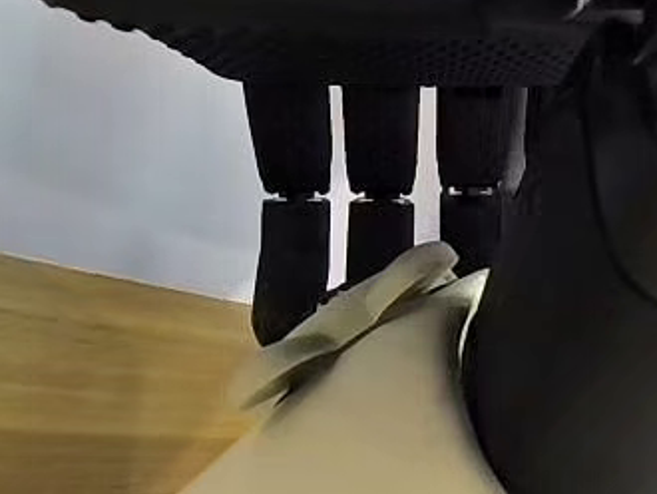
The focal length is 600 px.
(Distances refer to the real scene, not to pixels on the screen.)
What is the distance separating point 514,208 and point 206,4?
40 mm

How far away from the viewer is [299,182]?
150 mm

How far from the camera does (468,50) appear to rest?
0.228ft

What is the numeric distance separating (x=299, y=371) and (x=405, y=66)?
0.213 feet

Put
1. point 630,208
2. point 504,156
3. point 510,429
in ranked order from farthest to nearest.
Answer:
1. point 504,156
2. point 510,429
3. point 630,208

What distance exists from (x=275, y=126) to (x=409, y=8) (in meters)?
0.082

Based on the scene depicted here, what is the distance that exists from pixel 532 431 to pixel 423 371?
0.080 ft

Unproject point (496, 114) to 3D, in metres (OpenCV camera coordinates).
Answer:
(0.038, -0.030, 0.130)

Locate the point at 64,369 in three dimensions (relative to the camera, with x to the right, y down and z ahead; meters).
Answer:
(-0.070, 0.033, 0.183)

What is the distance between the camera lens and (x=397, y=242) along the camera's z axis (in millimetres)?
158

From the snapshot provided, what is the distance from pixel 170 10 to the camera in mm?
66

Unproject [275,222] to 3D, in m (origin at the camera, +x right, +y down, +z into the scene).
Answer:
(-0.012, -0.006, 0.151)

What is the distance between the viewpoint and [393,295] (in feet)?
0.378

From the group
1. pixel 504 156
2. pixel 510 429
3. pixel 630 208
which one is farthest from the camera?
pixel 504 156

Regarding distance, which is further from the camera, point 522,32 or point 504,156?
point 504,156

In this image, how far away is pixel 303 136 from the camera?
139 mm

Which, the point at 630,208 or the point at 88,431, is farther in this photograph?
the point at 88,431

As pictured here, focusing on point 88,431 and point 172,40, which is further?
point 88,431

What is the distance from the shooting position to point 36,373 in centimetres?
18.0

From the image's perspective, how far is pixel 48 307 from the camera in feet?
0.588

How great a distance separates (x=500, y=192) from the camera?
0.474ft

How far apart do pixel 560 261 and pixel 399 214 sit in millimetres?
100

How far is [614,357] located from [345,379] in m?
0.053
